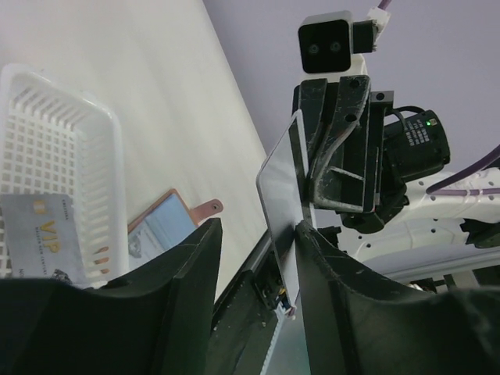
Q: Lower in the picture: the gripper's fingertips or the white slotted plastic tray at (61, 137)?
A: the gripper's fingertips
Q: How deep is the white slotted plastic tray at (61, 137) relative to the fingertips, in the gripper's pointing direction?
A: approximately 14.0 centimetres
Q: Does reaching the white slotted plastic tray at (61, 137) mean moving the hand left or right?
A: left
